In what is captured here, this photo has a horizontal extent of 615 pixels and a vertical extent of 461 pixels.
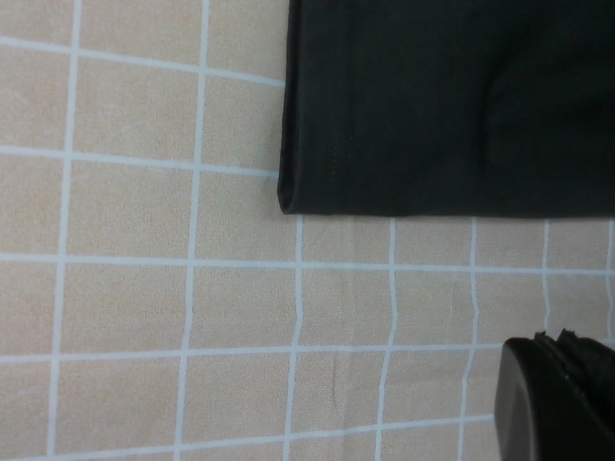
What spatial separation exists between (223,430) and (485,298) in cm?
14.7

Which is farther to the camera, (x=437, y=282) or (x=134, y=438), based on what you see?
(x=437, y=282)

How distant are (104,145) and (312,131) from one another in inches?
3.34

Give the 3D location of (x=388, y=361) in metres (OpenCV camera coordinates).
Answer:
(0.039, 0.064, 0.279)

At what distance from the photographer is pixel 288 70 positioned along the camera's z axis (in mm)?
253

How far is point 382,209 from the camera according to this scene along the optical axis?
271 millimetres

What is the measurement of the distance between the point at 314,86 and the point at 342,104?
1.5 cm

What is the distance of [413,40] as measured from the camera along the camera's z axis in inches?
10.82

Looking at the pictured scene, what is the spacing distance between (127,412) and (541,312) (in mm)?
216

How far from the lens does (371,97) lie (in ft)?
0.874

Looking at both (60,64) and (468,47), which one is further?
(468,47)

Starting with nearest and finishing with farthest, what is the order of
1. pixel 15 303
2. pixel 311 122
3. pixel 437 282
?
pixel 15 303 → pixel 311 122 → pixel 437 282

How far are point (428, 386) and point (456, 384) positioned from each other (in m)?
0.017

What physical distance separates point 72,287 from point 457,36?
208 mm

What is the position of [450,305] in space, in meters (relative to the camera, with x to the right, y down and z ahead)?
(0.073, 0.038, 0.291)

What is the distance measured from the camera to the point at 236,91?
249 mm

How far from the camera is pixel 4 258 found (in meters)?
0.220

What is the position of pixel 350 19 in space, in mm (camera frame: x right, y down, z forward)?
(19, -95, 262)

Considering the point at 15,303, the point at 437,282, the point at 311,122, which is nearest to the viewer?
the point at 15,303

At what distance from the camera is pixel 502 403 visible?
0.113 m

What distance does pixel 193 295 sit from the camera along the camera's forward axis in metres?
0.245

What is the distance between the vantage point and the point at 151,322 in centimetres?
23.9

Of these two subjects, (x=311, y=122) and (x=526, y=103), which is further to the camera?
(x=526, y=103)
